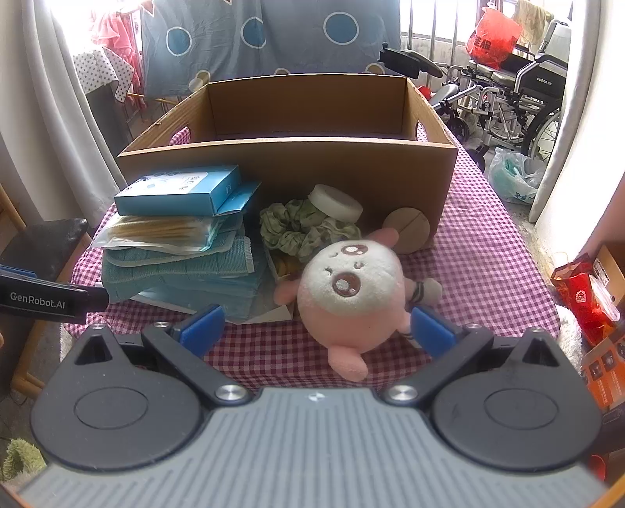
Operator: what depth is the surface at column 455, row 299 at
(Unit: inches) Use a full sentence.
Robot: From the look of it, the surface at column 455, row 299 is 10.8 inches from the camera.
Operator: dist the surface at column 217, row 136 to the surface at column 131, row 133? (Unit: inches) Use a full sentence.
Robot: The surface at column 217, row 136 and the surface at column 131, row 133 sit about 69.5 inches from each other.
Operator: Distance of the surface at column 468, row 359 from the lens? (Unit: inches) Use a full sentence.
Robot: In camera coordinates, the surface at column 468, row 359 has a depth of 2.5 inches.
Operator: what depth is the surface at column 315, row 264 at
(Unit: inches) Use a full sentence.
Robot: From where the picture was taken, the surface at column 315, row 264 is about 9.1 inches away.
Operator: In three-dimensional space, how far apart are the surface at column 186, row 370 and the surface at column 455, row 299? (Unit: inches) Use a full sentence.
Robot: The vector from the surface at column 186, row 370 to the surface at column 455, row 299 has a length of 10.9 inches.
